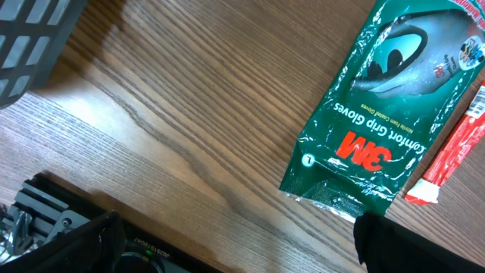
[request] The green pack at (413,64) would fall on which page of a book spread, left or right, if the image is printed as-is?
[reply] Right.
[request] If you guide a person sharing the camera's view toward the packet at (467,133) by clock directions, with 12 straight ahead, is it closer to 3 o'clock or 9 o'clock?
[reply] 3 o'clock.
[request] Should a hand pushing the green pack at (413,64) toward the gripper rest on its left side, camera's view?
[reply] No.
